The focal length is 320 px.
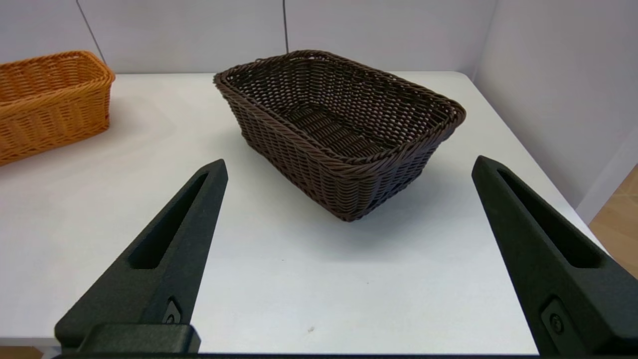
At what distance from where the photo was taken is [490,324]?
259 mm

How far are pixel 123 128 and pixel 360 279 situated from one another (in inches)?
17.85

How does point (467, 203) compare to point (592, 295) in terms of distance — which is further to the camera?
point (467, 203)

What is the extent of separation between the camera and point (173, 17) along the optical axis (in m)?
0.61

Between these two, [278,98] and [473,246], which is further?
[278,98]

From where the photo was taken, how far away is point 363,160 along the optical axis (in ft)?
0.93

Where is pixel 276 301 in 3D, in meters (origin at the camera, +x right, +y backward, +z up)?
(-0.038, -0.281, -0.105)

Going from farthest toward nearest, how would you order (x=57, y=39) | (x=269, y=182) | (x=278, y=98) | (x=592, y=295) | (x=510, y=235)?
(x=57, y=39) > (x=278, y=98) > (x=269, y=182) > (x=510, y=235) > (x=592, y=295)

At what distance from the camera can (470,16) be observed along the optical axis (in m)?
0.59

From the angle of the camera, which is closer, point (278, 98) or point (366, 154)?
point (366, 154)

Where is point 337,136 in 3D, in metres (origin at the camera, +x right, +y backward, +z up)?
(0.026, -0.470, 0.066)

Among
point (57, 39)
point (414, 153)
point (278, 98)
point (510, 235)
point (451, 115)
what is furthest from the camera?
point (57, 39)

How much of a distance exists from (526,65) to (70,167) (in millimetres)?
683

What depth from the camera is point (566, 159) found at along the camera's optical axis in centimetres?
40.4

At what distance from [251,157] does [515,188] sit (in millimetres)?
379

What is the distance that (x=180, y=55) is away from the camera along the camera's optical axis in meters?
0.66

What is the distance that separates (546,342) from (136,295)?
100 mm

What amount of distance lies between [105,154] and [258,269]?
0.32m

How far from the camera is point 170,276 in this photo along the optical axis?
0.08 m

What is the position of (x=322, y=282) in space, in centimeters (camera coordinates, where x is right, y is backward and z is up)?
(0.3, -29.4, -9.3)

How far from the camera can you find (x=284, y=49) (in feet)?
2.11

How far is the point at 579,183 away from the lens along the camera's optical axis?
382 mm

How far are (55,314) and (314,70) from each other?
429 mm
